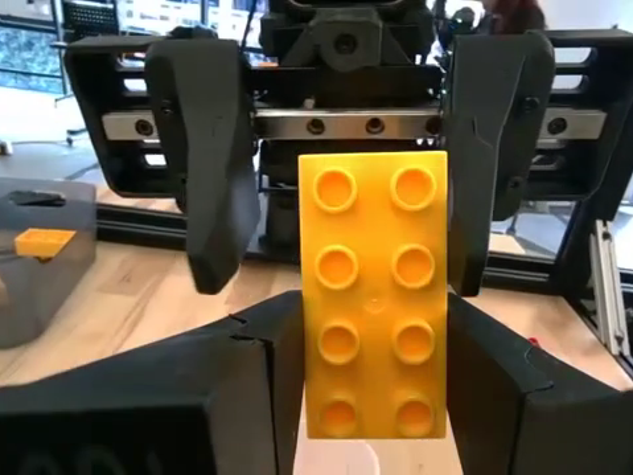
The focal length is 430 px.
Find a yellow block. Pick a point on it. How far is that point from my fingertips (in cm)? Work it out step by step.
Where the fingertips would meet: at (367, 315), depth: about 11.0 cm
Yellow block: at (372, 195), depth: about 9.6 cm
Forward = object depth - fingertip depth = 9.6 - 11.0 = -1.4 cm
Right of the fingertips: about 0.0 cm
Down from the fingertips: about -2.9 cm
Total distance = sqrt(forward^2 + right^2 + down^2) = sqrt((-1.4)^2 + 0.0^2 + (-2.9)^2) = 3.2 cm
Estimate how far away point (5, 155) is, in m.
3.135
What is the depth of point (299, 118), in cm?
15.0
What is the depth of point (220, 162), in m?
0.115
